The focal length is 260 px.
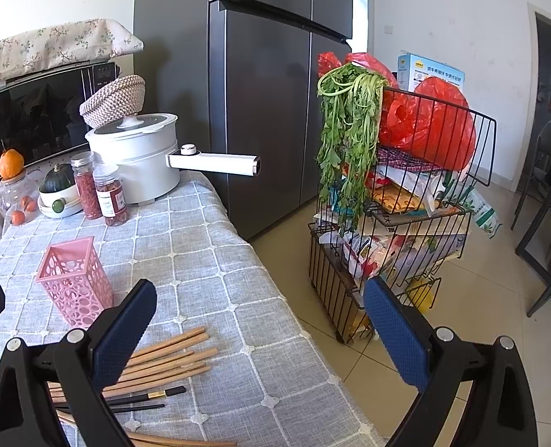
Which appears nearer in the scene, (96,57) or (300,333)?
(300,333)

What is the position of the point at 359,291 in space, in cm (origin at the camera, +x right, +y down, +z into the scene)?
(16.9, 13.8, 48.3)

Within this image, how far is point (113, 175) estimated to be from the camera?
429 millimetres

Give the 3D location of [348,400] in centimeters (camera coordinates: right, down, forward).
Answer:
(8.1, 18.9, 21.9)

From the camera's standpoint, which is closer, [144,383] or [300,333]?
[144,383]

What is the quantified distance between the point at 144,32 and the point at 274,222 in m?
0.97

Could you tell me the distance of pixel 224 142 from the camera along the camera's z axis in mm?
668

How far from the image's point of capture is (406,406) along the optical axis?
45.1cm

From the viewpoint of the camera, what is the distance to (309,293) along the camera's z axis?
30.30 inches

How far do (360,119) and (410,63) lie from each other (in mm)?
714

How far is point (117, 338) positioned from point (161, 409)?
0.685 feet

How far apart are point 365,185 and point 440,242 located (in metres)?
0.24

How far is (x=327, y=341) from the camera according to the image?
62.8 centimetres

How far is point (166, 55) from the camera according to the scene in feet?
2.20

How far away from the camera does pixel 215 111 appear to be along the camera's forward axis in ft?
2.10

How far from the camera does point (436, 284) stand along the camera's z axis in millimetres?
785

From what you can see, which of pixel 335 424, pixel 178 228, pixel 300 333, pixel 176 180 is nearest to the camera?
pixel 335 424

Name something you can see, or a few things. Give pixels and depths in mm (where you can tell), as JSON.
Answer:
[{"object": "chopsticks", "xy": [165, 359], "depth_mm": 248}, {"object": "wire rack", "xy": [402, 218]}, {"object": "holder", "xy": [73, 280], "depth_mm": 225}, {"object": "fridge", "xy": [265, 80], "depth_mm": 682}]
